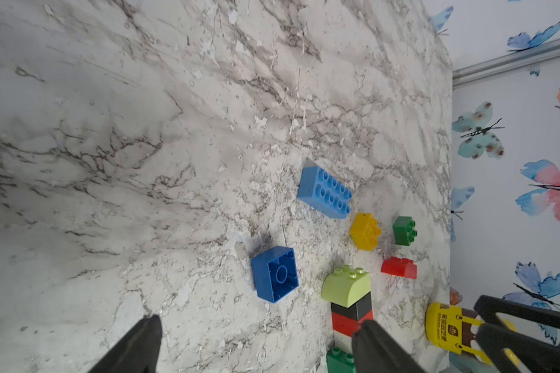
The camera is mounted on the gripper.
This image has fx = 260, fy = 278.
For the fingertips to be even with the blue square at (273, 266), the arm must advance 10.2 centimetres.
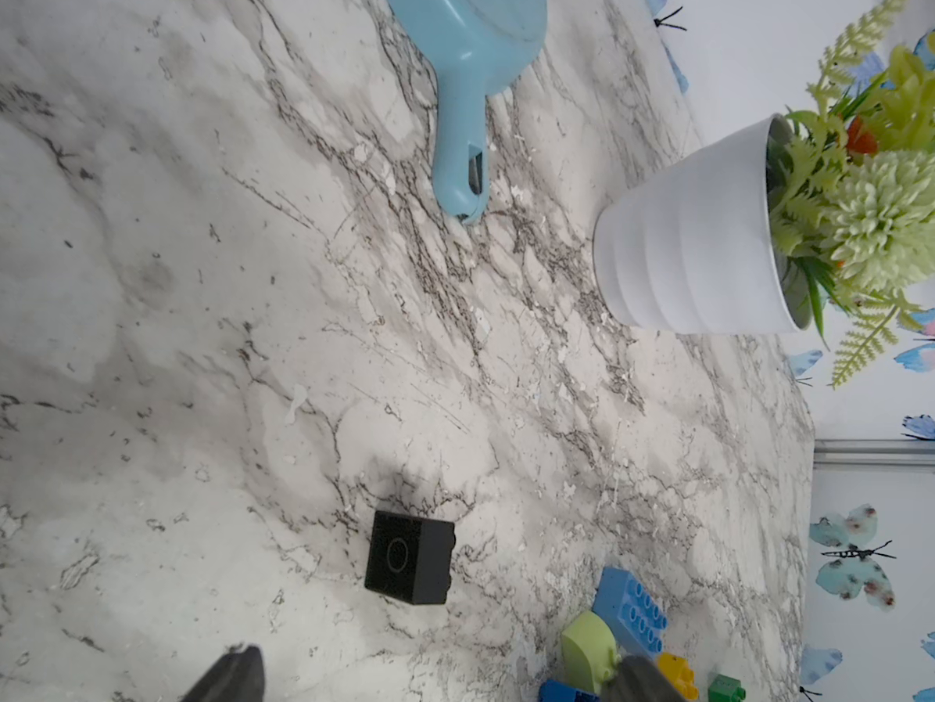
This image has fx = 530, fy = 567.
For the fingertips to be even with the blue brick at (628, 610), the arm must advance 18.2 centimetres.
